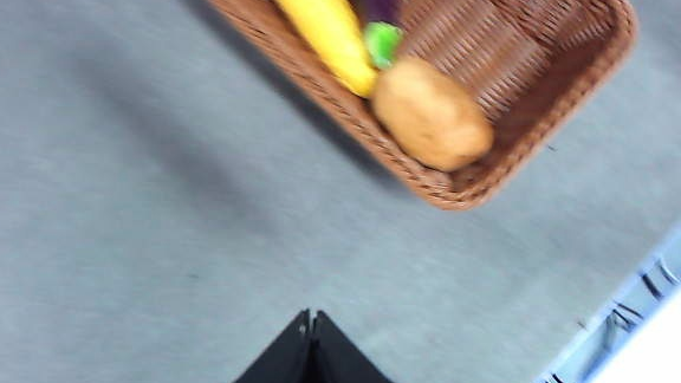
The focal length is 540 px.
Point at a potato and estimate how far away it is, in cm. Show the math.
Pixel: (433, 118)
Opposite edges: (389, 69), (471, 162)
Apparent size = sqrt((471 - 389)^2 + (162 - 69)^2) = 124 px
True size: about 9.8 cm
Depth = focal length * true size / apparent size = 540 * 9.8 / 124 = 42.7 cm
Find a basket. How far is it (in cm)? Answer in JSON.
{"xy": [513, 18], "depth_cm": 48.4}
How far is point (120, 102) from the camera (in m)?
0.500
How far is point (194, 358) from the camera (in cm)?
43.5
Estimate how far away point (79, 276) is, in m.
0.452
